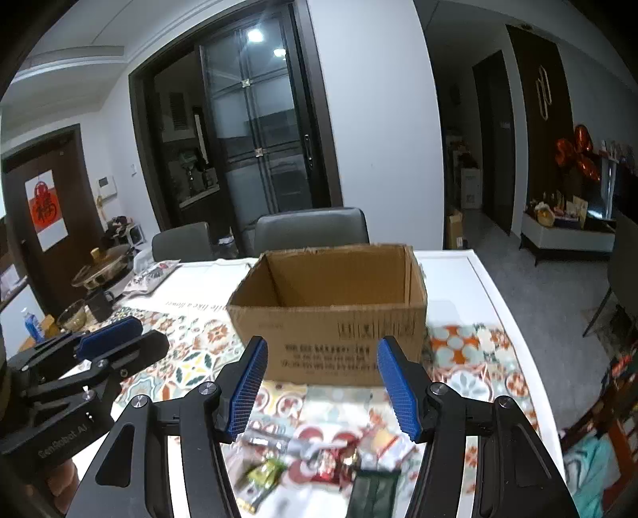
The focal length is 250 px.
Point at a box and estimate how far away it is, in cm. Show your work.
Position in the image: (366, 285)
Edge pixels: (326, 248), (326, 383)
Size in the image = 383 − 248 = 135 px
True size ≈ 20.1 cm
Distance from the camera = focal length × true size / size in the image = 250 × 20.1 / 135 = 37.2 cm
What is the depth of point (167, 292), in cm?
67.1
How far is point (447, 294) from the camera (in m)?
0.463
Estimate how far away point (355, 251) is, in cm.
36.6
